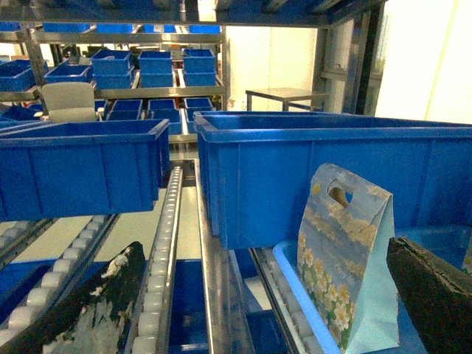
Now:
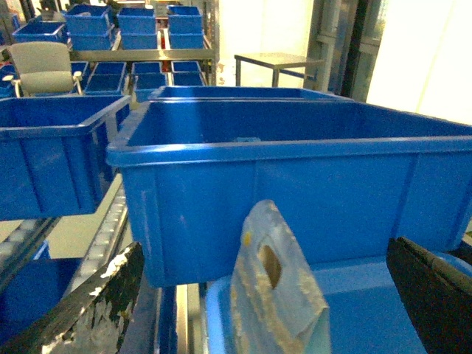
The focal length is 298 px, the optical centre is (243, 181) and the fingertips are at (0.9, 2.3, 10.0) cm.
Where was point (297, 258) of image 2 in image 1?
[363, 182]
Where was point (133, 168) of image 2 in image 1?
[223, 145]
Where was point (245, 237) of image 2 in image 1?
[315, 187]
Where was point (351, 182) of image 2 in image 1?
[382, 161]
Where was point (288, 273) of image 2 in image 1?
[358, 191]
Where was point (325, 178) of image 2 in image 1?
[362, 157]
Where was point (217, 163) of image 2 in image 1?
[285, 142]
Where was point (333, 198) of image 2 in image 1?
[369, 174]
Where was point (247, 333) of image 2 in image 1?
[320, 257]
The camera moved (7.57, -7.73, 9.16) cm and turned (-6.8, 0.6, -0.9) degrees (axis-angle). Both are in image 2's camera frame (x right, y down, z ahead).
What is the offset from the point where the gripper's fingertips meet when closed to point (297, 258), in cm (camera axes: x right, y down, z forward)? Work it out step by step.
Same point in image 1: (363, 182)
Lens distortion: small
With the camera's turn undone = (363, 182) rotated by (6.8, -0.6, 0.9) degrees = (360, 148)
Shift in y = 148 - 258 = -110 px
Pixels from centre = 148 - 181 = -33 px
Depth = (focal length × move down - pixels from centre × move ahead) / shift = (298 × (-7.73) - (-33) × 9.16) / (-110) = (-2303.54 - (-302.28)) / (-110) = -2001.26 / (-110) = 18.2 cm
Right of the camera = (x - centre x) × depth / focal length = (297 - 243) × 18.2 / 298 = 3.3 cm
Down from the camera = (y - centre y) × depth / focal length = (258 - 181) × 18.2 / 298 = 4.7 cm
Offset = (right, down, depth) - fingertips = (3.3, 4.7, 18.2) - (0.9, 2.3, 10.0) = (2.4, 2.4, 8.2) cm
Between the fingers? no
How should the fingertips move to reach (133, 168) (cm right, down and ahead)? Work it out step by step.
Same point in image 1: (223, 145)
Lens distortion: small
With the camera's turn undone = (223, 145) rotated by (6.8, -0.6, 0.9) degrees = (220, 108)
Shift in x = 220 - 133 = 87 px
Pixels from centre = 220 - 243 = -23 px
Depth = (focal length × move right - pixels from centre × move ahead) / shift = (298 × 7.57 - (-23) × 9.16) / 87 = (2255.86 - (-210.68)) / 87 = 2466.54 / 87 = 28.4 cm
Right of the camera = (x - centre x) × depth / focal length = (133 - 243) × 28.4 / 298 = -10.5 cm
Down from the camera = (y - centre y) × depth / focal length = (168 - 181) × 28.4 / 298 = -1.2 cm
Offset = (right, down, depth) - fingertips = (-10.5, -1.2, 28.4) - (0.9, 2.3, 10.0) = (-11.4, -3.5, 18.4) cm
Between the fingers? no
